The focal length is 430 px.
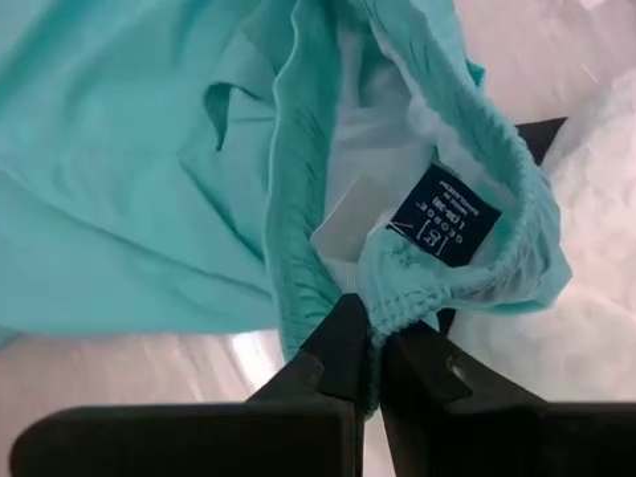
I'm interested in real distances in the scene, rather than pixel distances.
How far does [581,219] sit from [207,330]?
0.224 metres

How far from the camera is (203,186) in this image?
298 mm

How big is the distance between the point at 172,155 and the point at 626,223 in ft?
0.900

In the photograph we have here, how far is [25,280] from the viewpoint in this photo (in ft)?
0.967

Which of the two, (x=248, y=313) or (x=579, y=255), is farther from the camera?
(x=248, y=313)

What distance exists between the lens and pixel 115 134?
31.5cm

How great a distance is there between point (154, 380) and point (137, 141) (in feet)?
0.550

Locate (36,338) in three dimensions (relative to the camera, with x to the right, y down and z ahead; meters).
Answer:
(-0.190, 0.068, 0.291)

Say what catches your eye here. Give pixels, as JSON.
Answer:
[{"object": "dark label", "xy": [439, 217]}]

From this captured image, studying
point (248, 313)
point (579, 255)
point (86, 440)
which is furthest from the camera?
point (248, 313)

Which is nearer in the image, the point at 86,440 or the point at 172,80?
the point at 86,440

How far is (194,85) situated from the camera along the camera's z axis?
31.8cm

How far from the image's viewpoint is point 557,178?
0.717 feet

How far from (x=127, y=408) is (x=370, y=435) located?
0.831ft

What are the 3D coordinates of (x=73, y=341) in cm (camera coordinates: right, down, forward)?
(-16.3, 6.9, 28.8)

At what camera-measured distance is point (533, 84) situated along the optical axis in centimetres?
29.9

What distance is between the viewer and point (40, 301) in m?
0.291

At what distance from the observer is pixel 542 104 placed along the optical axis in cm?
29.5
